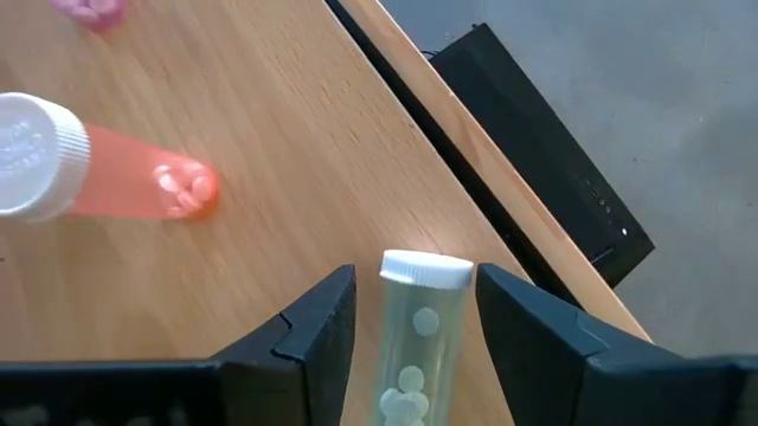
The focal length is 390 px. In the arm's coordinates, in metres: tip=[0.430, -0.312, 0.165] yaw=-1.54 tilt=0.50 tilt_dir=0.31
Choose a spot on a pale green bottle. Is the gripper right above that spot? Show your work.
Pale green bottle: pixel (417, 354)
Spot straight below the gripper: (424, 279)
Error right in the picture ≈ -0.003 m
Error up in the picture ≈ -0.022 m
Picture right, in the arm's axes = (cos(yaw), sin(yaw)) = (cos(-1.54), sin(-1.54)) = (0.031, -1.000)
Picture up, in the arm's axes = (-sin(yaw), cos(yaw)) = (1.000, 0.031)
Move = error right * picture right + error up * picture up = -0.003 * (0.031, -1.000) + (-0.022) * (1.000, 0.031) = (-0.022, 0.002) m
Target = tip + move = (0.430, -0.312) + (-0.022, 0.002) = (0.408, -0.310) m
Distance to move = sqrt((-0.022)^2 + 0.002^2) = 0.022 m
Lined up (within 0.02 m)? 0.022 >= 0.02, so no
